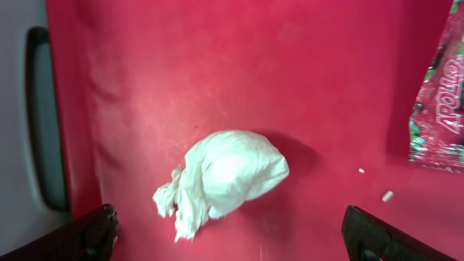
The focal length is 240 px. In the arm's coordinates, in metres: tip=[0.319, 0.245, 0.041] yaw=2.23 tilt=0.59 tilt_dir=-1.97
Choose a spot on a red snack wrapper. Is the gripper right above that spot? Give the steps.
Red snack wrapper: pixel (436, 119)
Spot straight below the gripper: (244, 203)
Offset right in the picture ≈ 0.087 m
Offset up in the picture ≈ 0.041 m
Picture right, in the arm's axes = (cos(yaw), sin(yaw)) = (cos(2.23), sin(2.23)) = (-0.612, 0.790)
Picture up, in the arm's axes = (-sin(yaw), cos(yaw)) = (-0.790, -0.612)
Move = offset right * picture right + offset up * picture up = 0.087 * (-0.612, 0.790) + 0.041 * (-0.790, -0.612) = (-0.086, 0.044) m
Target = tip + move = (0.319, 0.245) + (-0.086, 0.044) = (0.233, 0.289) m
Length of the move = sqrt((-0.086)^2 + 0.044^2) = 0.097 m
Lined up (within 0.02 m)? 0.097 >= 0.02, so no
